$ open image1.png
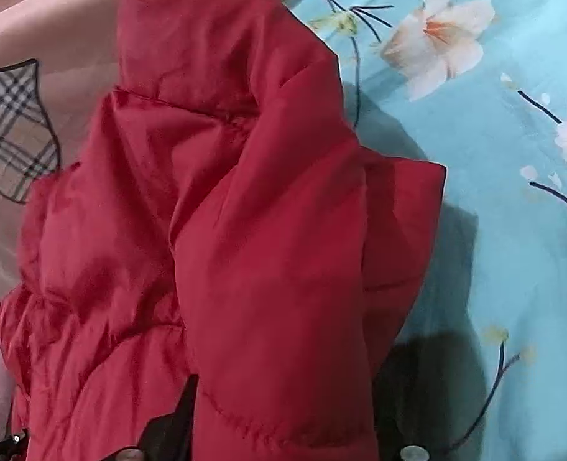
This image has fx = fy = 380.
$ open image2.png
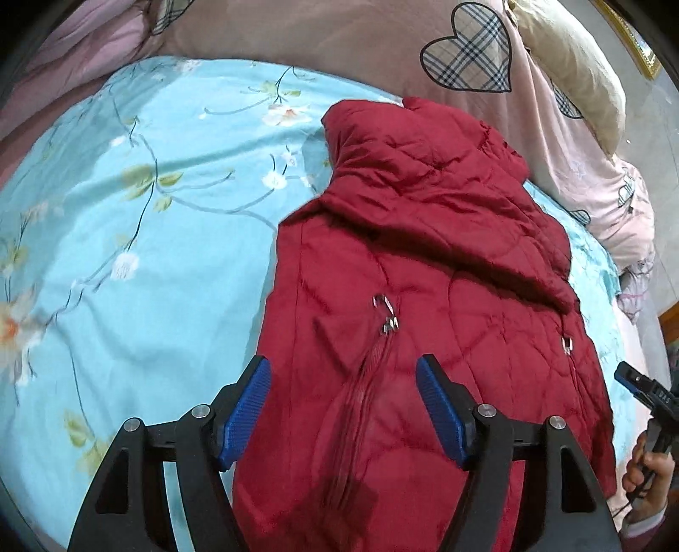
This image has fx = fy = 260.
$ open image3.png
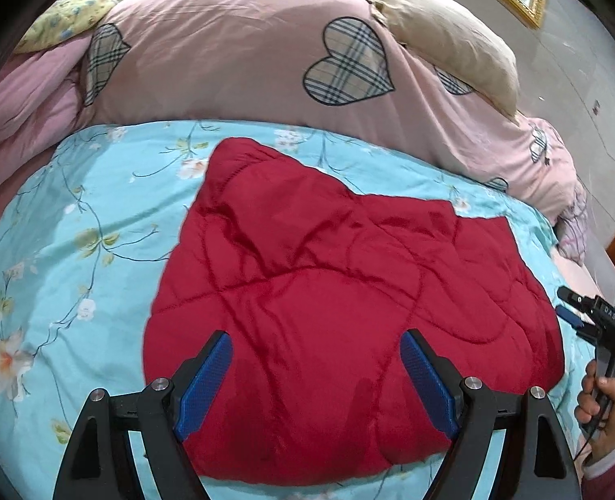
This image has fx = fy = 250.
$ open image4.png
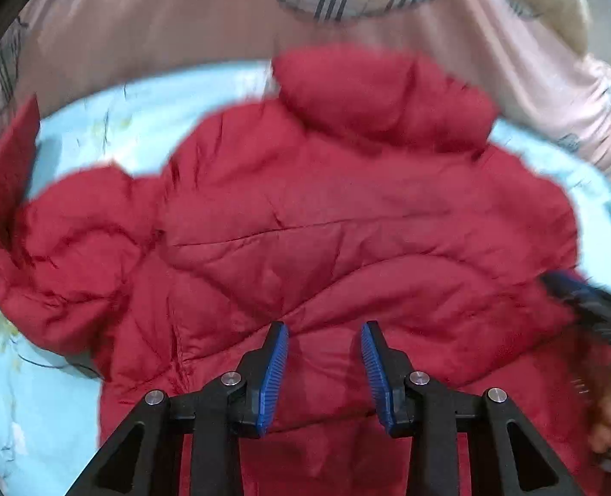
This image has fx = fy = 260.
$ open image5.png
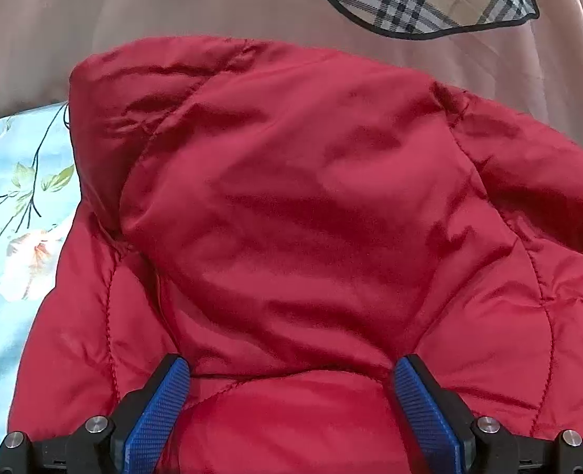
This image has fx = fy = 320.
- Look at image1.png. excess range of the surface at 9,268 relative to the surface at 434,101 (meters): 0.349
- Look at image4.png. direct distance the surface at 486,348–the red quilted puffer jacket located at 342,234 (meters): 0.093
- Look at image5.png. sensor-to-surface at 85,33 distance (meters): 0.156
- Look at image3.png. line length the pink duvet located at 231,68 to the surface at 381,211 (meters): 0.397
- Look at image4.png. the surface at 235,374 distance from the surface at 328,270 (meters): 0.064
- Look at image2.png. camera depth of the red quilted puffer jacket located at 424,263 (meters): 0.230
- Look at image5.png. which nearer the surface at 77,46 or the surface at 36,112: surface at 77,46
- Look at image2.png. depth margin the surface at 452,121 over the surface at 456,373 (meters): 0.133
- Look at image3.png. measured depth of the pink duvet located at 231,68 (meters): 0.377
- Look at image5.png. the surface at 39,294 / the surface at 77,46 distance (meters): 0.168
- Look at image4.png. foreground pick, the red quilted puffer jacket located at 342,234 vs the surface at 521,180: red quilted puffer jacket located at 342,234
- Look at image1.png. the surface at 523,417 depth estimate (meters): 0.092
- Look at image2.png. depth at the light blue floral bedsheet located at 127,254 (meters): 0.167
